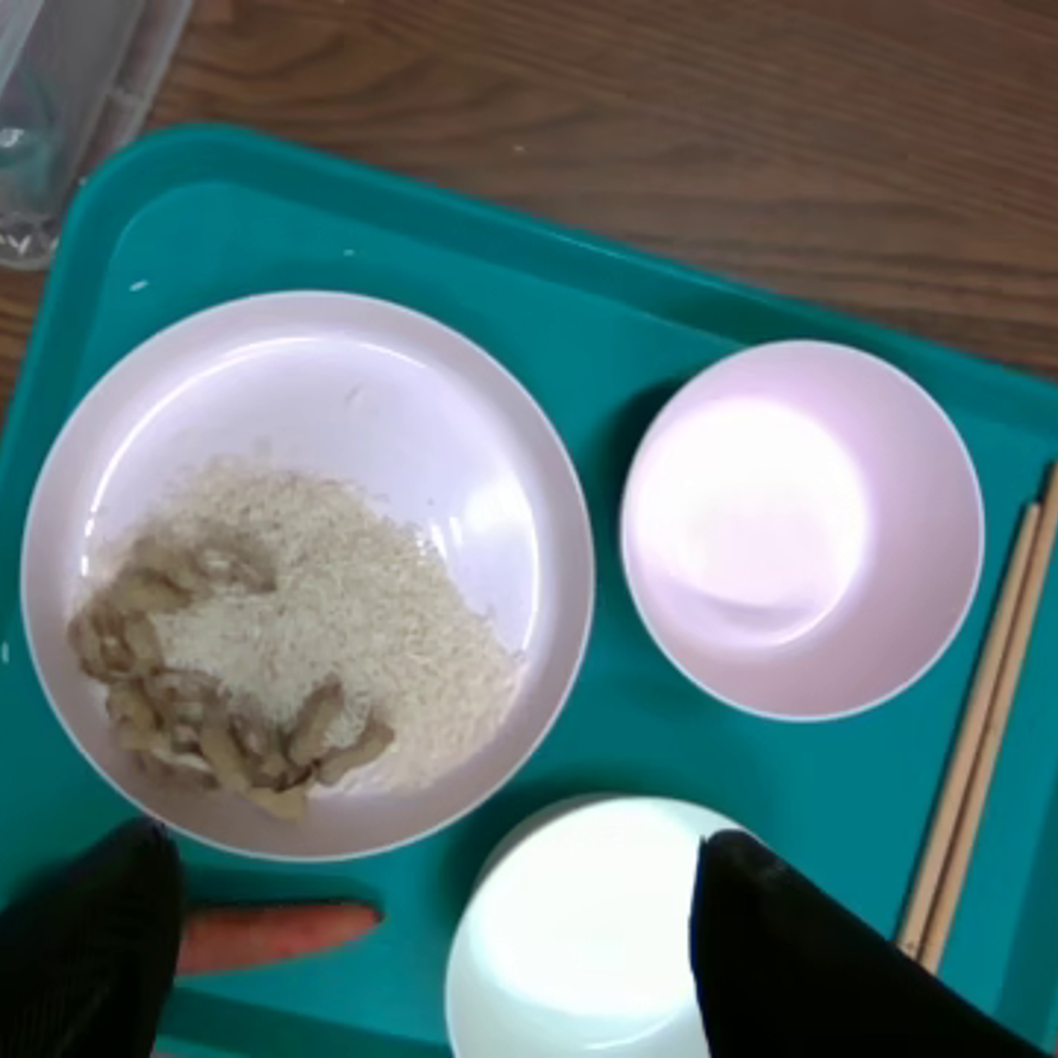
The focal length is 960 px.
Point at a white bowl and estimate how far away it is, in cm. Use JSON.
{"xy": [324, 383], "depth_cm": 32.6}
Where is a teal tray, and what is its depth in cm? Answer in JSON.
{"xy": [218, 216], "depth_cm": 32.8}
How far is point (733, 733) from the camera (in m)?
0.344
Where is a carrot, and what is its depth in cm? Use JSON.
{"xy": [239, 938], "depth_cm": 31.2}
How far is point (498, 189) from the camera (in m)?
0.339
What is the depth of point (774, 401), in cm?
32.6
